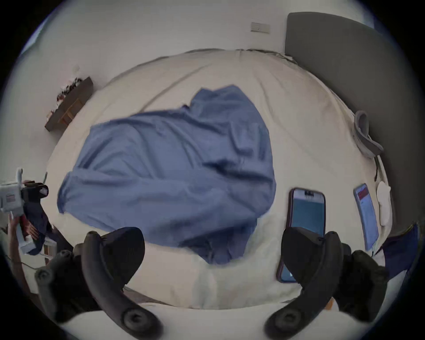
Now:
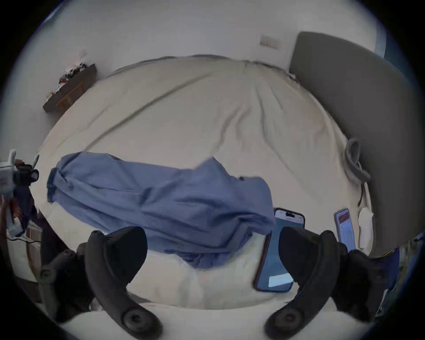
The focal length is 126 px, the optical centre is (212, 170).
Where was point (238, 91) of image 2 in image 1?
[237, 77]
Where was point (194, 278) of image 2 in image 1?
[211, 275]
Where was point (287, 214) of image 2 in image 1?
[306, 194]
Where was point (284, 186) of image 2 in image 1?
[299, 164]
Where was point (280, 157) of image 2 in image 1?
[290, 136]
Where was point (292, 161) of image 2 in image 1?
[303, 139]
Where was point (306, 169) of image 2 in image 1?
[319, 146]
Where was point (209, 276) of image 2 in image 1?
[227, 271]
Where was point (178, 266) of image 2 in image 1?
[193, 263]
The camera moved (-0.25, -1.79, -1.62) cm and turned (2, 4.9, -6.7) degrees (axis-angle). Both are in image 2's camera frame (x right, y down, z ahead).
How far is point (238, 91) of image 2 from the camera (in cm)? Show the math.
Match in image 1: (237, 77)
Lens distortion: too large to triangulate
Depth ≈ 44.3 cm
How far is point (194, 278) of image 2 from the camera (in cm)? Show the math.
Match in image 1: (211, 275)
Lens distortion: too large to triangulate
Depth ≈ 15.4 cm
